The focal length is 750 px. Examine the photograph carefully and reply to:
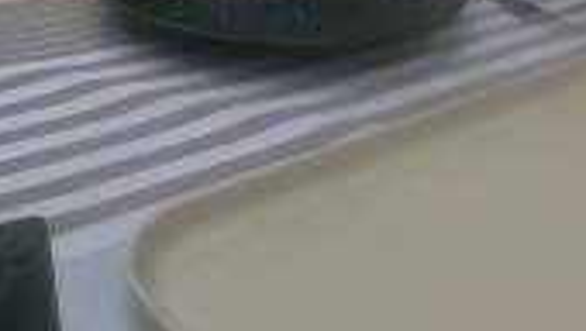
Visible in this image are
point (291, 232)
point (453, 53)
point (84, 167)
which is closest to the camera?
point (291, 232)

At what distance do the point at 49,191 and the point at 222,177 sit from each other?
6.1cm

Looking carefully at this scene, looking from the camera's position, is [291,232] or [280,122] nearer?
[291,232]

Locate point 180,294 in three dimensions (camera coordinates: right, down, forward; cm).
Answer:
(-3.3, 3.8, 22.1)

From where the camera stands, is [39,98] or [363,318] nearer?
[363,318]

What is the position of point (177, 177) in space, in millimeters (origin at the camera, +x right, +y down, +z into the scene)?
(-42, 5, 280)

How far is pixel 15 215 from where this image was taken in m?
0.257

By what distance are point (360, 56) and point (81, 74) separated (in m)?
0.136

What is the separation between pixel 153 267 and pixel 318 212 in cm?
6.2

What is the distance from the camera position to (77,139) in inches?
11.86

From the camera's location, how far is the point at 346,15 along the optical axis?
409mm

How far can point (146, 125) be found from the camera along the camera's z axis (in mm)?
313

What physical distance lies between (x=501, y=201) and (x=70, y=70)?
20.7cm

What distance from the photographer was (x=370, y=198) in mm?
267

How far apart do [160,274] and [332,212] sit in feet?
0.212

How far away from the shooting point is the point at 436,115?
0.307 m

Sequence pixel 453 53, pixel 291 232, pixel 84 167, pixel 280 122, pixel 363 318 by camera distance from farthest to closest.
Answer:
pixel 453 53 > pixel 280 122 > pixel 84 167 > pixel 291 232 > pixel 363 318

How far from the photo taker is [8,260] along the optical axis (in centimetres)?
8.2

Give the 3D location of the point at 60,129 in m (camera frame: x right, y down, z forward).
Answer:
(-0.094, -0.014, 0.308)

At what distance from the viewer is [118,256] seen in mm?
239

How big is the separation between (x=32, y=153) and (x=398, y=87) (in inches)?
6.49

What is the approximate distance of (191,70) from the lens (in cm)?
36.0
